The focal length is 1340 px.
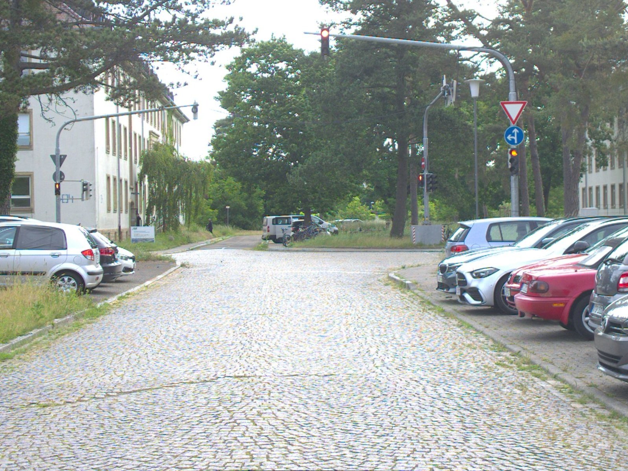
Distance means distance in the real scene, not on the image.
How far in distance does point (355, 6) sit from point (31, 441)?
59.8m

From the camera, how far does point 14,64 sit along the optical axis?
41126mm

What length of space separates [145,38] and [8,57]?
524 cm

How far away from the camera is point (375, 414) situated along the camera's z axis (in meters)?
10.4

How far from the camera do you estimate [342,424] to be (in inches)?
389

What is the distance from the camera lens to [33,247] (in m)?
25.4

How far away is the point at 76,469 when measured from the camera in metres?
8.26

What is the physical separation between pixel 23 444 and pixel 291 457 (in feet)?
6.57

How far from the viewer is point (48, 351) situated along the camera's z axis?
54.4 ft

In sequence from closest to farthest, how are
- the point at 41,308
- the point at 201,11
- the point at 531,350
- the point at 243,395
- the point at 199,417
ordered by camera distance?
the point at 199,417 < the point at 243,395 < the point at 531,350 < the point at 41,308 < the point at 201,11

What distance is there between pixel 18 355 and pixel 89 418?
18.6 ft

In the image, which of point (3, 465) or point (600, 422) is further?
point (600, 422)

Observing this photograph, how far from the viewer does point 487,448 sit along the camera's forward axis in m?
8.90

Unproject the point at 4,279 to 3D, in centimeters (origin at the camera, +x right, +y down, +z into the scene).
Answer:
(-586, 82, 2532)

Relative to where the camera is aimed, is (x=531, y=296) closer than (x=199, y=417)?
No

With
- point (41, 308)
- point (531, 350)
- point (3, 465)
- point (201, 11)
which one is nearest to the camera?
point (3, 465)

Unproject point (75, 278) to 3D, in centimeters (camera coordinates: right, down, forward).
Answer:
(-452, 81, 2540)

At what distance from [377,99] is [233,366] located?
2244 inches

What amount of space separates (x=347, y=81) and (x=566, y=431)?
2296 inches

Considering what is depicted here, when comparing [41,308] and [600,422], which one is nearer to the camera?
[600,422]

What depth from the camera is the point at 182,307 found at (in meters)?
23.3

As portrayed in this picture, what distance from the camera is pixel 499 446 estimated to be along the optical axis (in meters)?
8.93

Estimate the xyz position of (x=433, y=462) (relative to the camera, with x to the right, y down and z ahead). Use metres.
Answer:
(0.75, 1.41, 8.42)
